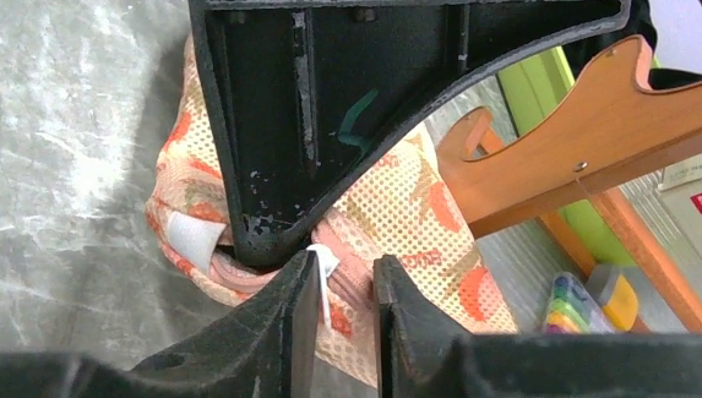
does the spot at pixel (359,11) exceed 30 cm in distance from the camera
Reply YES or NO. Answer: NO
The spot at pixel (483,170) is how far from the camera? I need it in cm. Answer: 32.3 cm
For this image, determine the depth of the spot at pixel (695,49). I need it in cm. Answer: 63.6 cm
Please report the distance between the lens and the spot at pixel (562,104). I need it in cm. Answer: 31.1 cm
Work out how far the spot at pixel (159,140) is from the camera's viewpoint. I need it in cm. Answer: 28.7 cm
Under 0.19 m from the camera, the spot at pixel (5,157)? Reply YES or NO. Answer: NO
